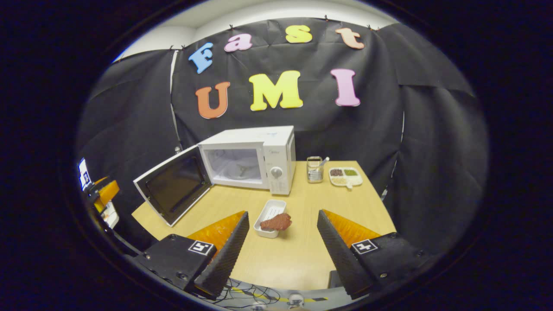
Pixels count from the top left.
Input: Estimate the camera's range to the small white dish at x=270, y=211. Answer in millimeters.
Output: 449 mm from the camera.
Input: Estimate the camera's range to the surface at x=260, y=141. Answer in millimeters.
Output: 486 mm from the camera.
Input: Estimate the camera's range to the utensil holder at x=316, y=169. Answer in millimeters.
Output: 633 mm from the camera.
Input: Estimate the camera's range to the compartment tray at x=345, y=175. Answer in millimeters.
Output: 636 mm from the camera.
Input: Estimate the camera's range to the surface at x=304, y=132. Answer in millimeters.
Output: 884 mm from the camera.
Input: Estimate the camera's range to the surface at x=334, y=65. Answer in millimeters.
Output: 646 mm from the camera.
